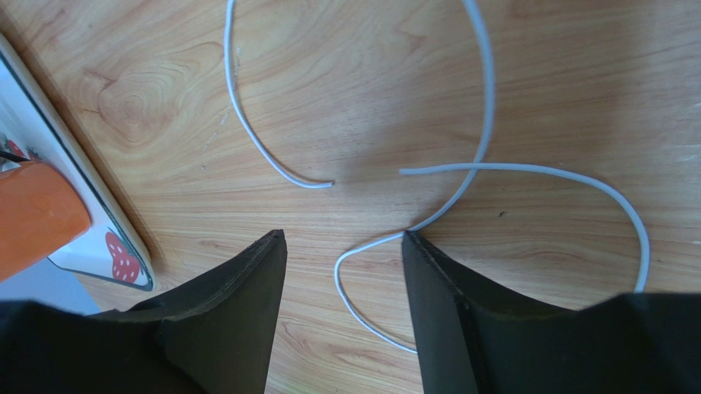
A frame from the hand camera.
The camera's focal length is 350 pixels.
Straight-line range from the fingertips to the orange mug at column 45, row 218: 32.3 centimeters.
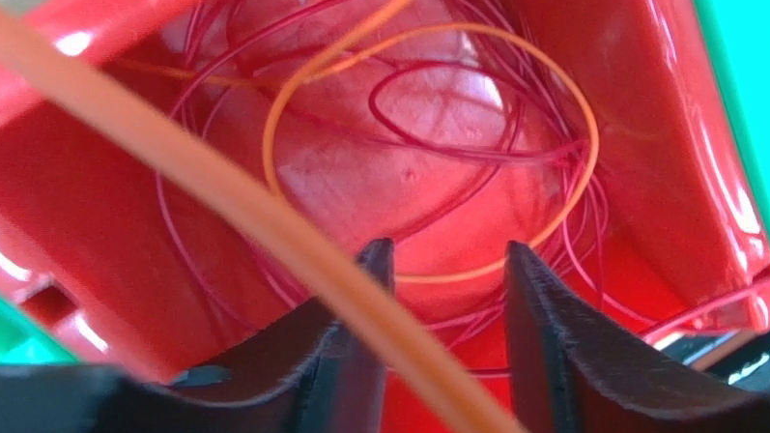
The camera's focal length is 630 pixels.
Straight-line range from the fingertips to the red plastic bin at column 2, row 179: 8.9 centimeters.
